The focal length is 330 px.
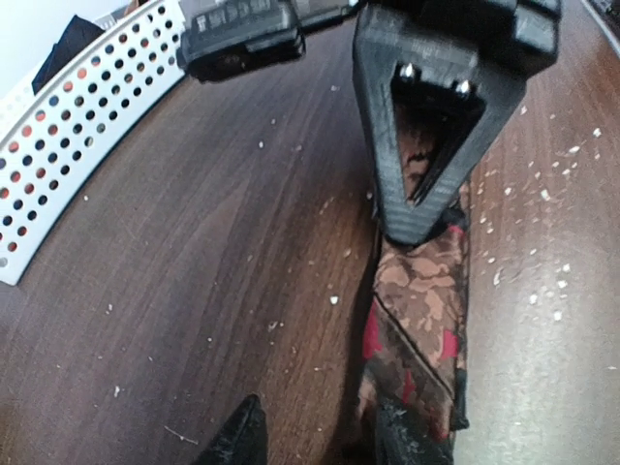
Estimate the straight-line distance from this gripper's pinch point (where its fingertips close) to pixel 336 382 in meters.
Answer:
0.024

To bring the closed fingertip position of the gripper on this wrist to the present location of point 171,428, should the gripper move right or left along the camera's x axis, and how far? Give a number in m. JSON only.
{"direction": "left", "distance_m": 0.065}

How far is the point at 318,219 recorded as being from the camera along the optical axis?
0.508 ft

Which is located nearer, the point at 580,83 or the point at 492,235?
the point at 492,235

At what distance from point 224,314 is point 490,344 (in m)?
0.113

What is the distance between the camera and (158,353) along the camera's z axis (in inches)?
5.34

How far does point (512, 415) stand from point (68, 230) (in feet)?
0.958

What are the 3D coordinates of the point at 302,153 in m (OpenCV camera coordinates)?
(-0.009, -0.050, 0.180)

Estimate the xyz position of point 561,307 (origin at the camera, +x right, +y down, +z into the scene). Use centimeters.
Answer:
(10.2, 2.7, 10.9)

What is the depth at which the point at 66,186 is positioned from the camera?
0.670ft

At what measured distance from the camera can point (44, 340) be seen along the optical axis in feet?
0.502

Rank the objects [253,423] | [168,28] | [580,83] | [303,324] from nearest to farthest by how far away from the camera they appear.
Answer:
1. [253,423]
2. [303,324]
3. [580,83]
4. [168,28]

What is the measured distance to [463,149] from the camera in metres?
0.109

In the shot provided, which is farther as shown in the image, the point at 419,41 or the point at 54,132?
the point at 54,132

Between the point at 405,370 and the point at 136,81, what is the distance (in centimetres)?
28.3

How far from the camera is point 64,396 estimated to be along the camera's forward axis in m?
0.131

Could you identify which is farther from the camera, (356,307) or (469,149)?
(356,307)

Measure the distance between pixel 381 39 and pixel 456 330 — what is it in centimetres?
10.2

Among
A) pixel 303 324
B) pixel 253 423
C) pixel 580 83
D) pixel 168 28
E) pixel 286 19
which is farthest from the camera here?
pixel 168 28

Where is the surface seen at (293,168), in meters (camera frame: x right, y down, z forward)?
(-0.014, -0.041, 0.175)

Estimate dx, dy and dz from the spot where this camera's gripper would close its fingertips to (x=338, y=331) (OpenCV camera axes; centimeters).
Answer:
(0.7, -1.8, 3.3)

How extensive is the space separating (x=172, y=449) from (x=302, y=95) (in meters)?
0.221

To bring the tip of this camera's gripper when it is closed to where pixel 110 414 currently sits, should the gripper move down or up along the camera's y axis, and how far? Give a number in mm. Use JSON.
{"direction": "down", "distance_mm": 31}

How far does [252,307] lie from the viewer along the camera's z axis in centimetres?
13.9

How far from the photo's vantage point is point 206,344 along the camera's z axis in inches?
5.28

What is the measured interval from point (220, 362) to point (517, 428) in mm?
122

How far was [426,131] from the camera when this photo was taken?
150 millimetres
